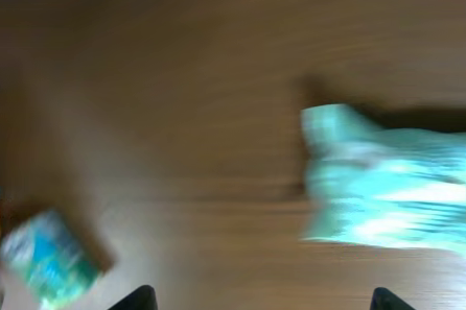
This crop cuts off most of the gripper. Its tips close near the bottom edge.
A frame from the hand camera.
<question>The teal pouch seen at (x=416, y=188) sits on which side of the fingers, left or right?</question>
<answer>The teal pouch seen at (x=416, y=188)? right.</answer>
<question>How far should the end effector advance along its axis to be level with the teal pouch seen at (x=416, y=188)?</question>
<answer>10.8 centimetres ahead.</answer>
